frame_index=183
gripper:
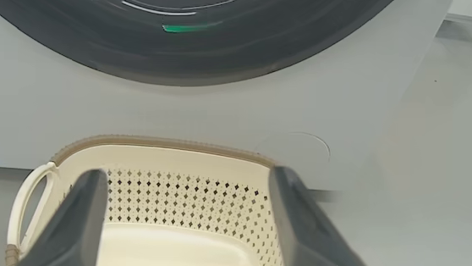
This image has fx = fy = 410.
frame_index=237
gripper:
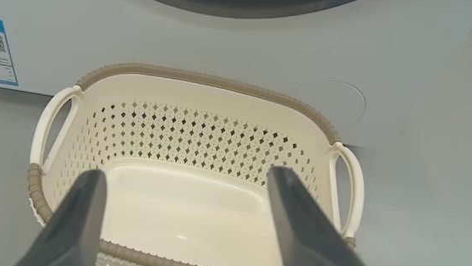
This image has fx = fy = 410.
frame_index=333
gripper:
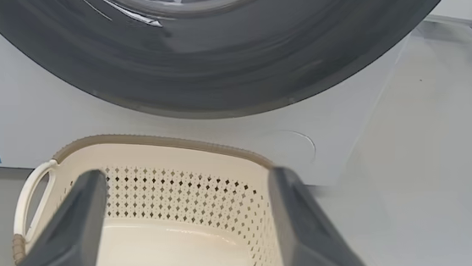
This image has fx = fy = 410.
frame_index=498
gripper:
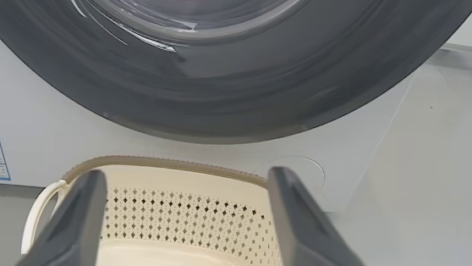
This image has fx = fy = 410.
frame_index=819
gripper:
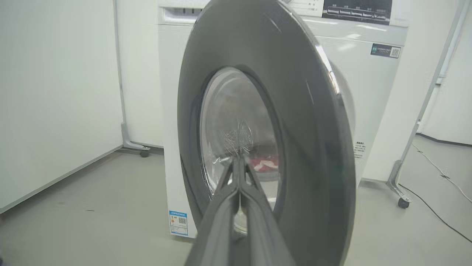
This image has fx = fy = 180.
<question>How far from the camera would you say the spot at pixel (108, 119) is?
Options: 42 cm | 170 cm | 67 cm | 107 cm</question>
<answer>107 cm</answer>
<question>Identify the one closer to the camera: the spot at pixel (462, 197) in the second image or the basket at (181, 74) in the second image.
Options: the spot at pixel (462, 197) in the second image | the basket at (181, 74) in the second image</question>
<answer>the basket at (181, 74) in the second image</answer>
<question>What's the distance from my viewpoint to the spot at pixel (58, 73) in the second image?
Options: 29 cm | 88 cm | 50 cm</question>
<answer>50 cm</answer>
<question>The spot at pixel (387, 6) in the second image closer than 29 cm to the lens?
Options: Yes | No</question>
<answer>No</answer>
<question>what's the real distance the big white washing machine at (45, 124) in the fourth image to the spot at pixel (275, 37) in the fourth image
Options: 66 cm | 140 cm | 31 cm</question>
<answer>31 cm</answer>
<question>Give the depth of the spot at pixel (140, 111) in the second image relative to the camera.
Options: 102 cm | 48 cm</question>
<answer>48 cm</answer>
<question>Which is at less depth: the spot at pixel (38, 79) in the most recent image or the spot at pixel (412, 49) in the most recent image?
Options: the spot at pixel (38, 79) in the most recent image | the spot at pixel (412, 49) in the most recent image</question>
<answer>the spot at pixel (38, 79) in the most recent image</answer>
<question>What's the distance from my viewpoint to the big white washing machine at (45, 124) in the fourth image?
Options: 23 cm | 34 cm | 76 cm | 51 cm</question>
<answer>51 cm</answer>
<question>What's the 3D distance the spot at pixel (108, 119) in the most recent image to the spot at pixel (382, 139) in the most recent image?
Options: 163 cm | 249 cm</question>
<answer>163 cm</answer>
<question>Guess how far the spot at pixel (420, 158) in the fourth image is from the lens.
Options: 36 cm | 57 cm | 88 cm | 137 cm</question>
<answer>88 cm</answer>
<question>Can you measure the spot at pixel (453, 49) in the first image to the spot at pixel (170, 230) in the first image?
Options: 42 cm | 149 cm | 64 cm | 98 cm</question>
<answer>98 cm</answer>
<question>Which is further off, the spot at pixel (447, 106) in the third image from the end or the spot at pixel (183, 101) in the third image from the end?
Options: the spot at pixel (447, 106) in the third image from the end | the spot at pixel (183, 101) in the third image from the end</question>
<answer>the spot at pixel (447, 106) in the third image from the end</answer>
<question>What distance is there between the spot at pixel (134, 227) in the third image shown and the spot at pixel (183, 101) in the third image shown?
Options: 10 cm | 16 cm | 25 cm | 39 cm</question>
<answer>25 cm</answer>
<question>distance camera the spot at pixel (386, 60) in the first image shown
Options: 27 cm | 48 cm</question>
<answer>48 cm</answer>
